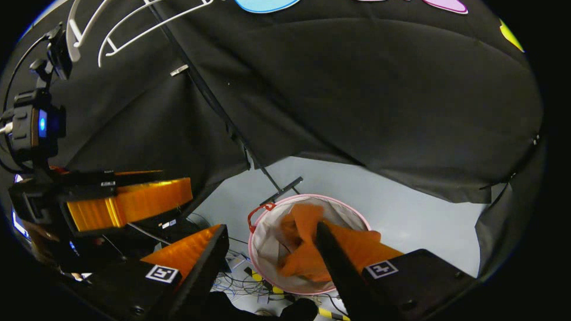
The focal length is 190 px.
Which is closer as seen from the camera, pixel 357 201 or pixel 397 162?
pixel 397 162

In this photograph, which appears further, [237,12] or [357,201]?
[357,201]

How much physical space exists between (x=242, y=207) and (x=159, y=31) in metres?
1.213

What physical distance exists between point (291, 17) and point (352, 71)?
0.849 ft

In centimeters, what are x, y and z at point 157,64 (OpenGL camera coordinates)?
(-59.5, 50.6, -61.9)

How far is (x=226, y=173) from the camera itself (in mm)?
1252

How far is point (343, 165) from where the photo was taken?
3.586 feet

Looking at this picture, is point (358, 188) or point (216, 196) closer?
point (358, 188)

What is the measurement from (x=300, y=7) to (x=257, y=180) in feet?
3.606

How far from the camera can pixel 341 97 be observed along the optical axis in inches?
23.61

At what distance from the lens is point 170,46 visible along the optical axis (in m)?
0.601

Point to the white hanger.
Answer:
[152, 3]

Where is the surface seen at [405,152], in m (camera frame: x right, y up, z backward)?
(0.512, 0.026, -0.681)

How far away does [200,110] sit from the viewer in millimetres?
909

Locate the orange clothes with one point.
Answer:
[301, 240]

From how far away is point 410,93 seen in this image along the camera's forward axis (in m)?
0.450

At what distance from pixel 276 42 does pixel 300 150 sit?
68.8 cm

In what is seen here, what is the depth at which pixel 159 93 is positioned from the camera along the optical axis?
2.292ft

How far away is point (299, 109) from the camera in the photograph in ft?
2.486
